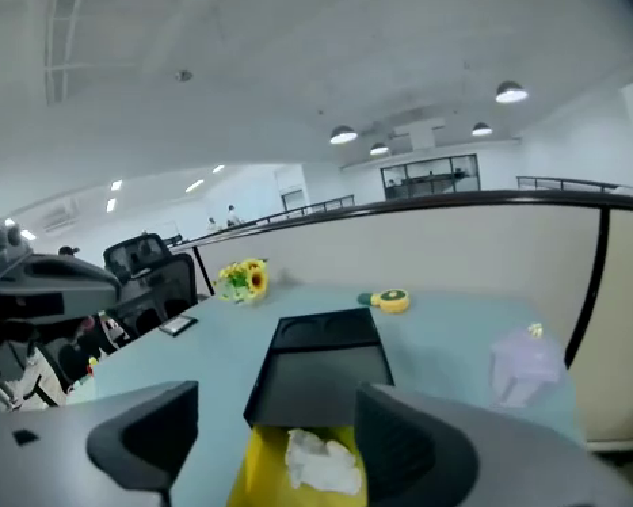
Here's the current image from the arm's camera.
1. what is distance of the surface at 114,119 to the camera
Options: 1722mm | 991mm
1722mm
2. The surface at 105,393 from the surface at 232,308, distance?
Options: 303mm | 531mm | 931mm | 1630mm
531mm
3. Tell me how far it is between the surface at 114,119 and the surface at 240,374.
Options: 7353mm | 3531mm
3531mm
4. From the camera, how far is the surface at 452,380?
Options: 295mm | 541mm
295mm
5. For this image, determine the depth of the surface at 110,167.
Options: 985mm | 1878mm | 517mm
1878mm
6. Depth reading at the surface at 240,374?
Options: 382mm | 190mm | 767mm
382mm
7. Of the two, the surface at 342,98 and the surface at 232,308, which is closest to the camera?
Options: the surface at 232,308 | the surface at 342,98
the surface at 232,308
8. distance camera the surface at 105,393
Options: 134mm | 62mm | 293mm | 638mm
293mm
